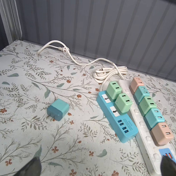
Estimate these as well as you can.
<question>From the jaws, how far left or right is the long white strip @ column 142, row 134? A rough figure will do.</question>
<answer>right 12 cm</answer>
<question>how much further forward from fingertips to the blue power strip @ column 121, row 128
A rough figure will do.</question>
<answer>18 cm</answer>
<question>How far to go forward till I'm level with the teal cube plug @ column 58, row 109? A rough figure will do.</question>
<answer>20 cm</answer>
